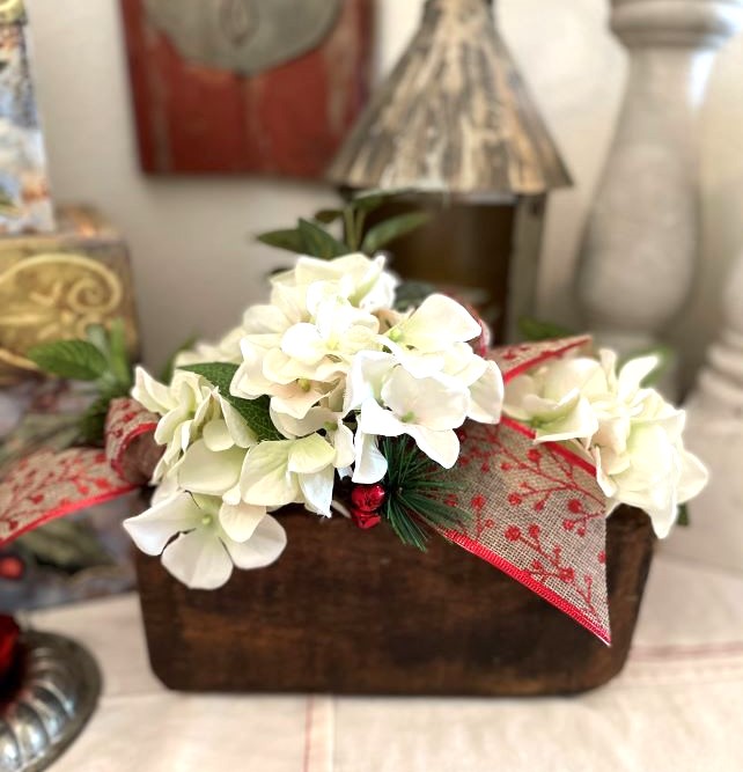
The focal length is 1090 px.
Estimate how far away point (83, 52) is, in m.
0.82
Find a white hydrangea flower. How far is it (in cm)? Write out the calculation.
Position in the image: (612, 431)
Opposite edges: (538, 366), (693, 495)
Span in pixels = √((693 − 538)² + (495 − 366)²) = 202 px
True span ≈ 10.4 cm
Depth = focal length × true span / span in pixels = 1090 × 10.4 / 202 = 56.1 cm
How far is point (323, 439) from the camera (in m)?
0.52
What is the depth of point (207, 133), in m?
0.84
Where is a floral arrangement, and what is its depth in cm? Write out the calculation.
Position in the image: (361, 416)
Opposite edges: (157, 434), (681, 411)
Span in pixels = √((681 − 157)² + (434 − 411)²) = 525 px
True span ≈ 25.5 cm
Depth = focal length × true span / span in pixels = 1090 × 25.5 / 525 = 52.9 cm
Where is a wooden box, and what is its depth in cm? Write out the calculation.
Position in the image: (384, 619)
Opposite edges: (145, 623), (634, 616)
Span in pixels = √((634 − 145)² + (623 − 616)²) = 489 px
True span ≈ 27.0 cm
Depth = focal length × true span / span in pixels = 1090 × 27.0 / 489 = 60.2 cm
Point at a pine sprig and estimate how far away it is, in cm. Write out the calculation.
Position in the image: (416, 493)
Opposite edges: (398, 438), (425, 549)
Span in pixels = √((425 − 398)² + (549 − 438)²) = 114 px
True span ≈ 5.6 cm
Depth = focal length × true span / span in pixels = 1090 × 5.6 / 114 = 53.5 cm
